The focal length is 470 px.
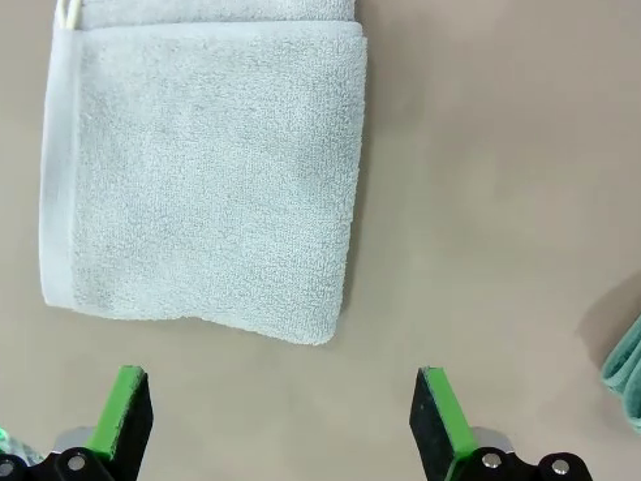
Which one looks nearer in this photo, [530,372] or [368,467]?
[530,372]

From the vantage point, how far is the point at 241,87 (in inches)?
8.41

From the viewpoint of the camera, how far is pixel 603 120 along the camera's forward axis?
19.8cm

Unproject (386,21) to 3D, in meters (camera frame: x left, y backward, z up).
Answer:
(-0.032, -0.205, 0.103)

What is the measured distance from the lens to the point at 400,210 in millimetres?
236

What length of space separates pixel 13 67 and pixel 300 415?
0.997 ft

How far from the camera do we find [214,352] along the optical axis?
29.5 cm

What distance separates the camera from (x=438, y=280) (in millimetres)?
245

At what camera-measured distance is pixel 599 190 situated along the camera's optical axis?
0.689ft

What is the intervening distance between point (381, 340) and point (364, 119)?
0.407 feet

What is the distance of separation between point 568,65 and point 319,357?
8.35 inches

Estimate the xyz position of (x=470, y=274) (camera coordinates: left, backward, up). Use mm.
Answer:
(-80, -240, -18)

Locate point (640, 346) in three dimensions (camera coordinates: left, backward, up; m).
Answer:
(-0.178, -0.215, -0.058)

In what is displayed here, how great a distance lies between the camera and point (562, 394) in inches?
10.00

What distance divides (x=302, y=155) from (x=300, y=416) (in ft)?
0.578

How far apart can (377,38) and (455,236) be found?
4.15 inches

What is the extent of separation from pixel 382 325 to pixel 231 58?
163mm

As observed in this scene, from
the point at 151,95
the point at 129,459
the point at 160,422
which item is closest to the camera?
the point at 129,459

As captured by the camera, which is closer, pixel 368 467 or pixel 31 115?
pixel 31 115

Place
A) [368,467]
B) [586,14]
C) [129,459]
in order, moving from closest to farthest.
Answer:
[129,459] < [586,14] < [368,467]

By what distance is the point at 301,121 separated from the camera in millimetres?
214

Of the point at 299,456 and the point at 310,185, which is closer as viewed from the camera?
the point at 310,185

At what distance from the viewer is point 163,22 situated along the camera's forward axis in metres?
0.222
